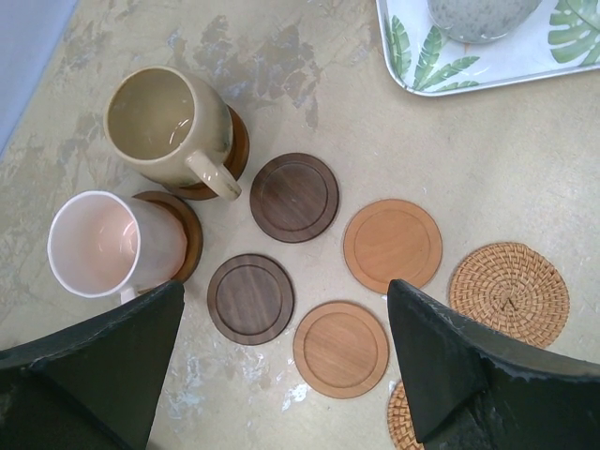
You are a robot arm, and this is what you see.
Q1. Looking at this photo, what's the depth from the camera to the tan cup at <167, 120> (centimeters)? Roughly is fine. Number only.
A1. 35

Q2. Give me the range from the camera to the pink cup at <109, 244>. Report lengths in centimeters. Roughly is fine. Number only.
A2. 36

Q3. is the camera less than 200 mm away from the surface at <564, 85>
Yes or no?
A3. no

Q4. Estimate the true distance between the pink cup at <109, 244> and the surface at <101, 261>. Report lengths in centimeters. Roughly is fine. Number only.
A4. 2

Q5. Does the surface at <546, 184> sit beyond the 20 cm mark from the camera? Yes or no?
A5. yes

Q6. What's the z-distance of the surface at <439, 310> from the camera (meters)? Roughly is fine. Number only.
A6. 0.11

